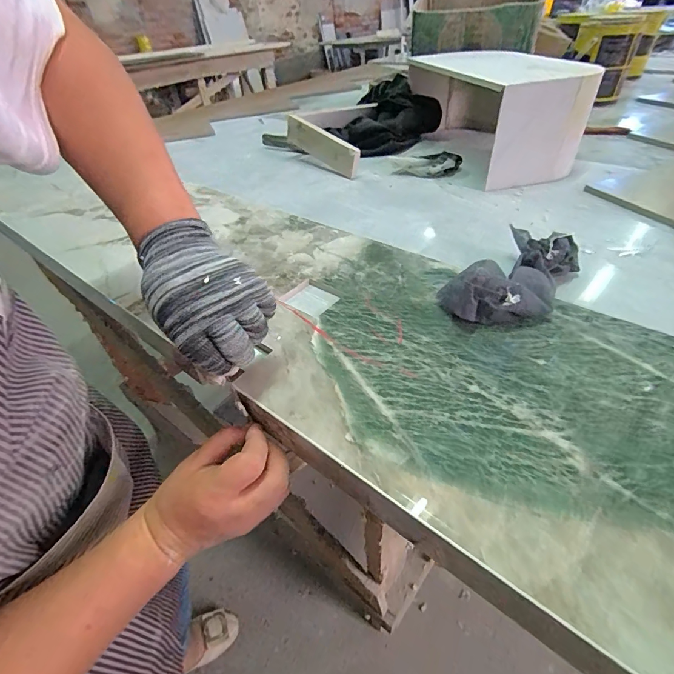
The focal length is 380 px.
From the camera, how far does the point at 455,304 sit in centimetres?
37.0

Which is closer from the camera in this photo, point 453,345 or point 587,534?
point 587,534

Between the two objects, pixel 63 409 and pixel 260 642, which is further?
pixel 260 642

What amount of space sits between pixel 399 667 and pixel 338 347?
86.2cm

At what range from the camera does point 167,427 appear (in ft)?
3.51

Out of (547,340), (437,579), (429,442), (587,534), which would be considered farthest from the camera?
(437,579)

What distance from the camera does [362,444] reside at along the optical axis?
0.28 metres

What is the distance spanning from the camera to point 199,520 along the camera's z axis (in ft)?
0.96

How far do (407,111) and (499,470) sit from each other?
0.80 metres

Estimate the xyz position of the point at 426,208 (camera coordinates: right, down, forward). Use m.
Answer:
(0.141, -0.202, 0.601)

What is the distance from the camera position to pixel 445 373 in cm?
33.3

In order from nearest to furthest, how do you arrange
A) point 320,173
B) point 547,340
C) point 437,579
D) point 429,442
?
point 429,442 < point 547,340 < point 320,173 < point 437,579

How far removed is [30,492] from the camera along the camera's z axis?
290mm

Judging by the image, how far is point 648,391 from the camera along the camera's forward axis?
307 mm

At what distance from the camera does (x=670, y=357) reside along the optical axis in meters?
0.33

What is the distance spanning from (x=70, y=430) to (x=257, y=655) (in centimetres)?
83.7

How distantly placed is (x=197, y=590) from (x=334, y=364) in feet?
3.04

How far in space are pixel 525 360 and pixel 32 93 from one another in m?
0.44

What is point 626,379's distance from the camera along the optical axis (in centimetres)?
31.6

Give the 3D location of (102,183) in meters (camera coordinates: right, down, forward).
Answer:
(-0.202, -0.132, 0.327)

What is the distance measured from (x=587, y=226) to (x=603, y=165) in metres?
0.27

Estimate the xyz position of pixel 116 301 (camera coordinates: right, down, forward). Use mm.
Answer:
(-257, -41, 443)

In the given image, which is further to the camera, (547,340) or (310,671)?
(310,671)
